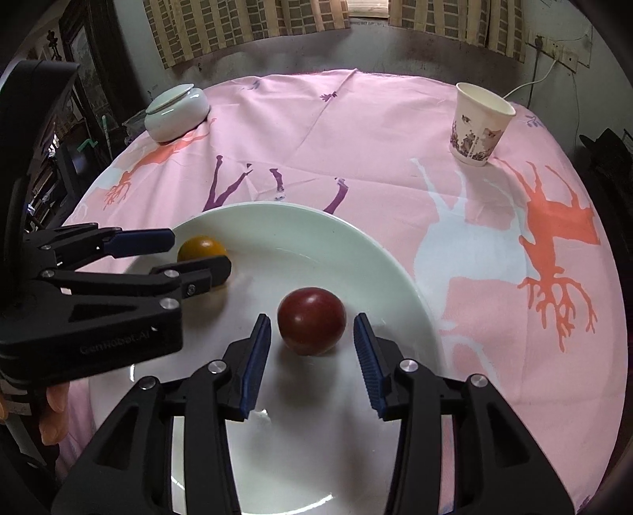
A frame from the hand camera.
Putting the yellow fruit at 201,248 and the dark red round fruit at 310,321 in a lunchbox without changing their sideways order in the image, on which side does the dark red round fruit at 310,321 end up: left or right? Right
Someone meant to say 'the left one' of the yellow fruit at 201,248 and the dark red round fruit at 310,321, as the camera sees them, but said 'the right one' by mistake. Which did they intend, the dark red round fruit at 310,321 or the yellow fruit at 201,248? The yellow fruit
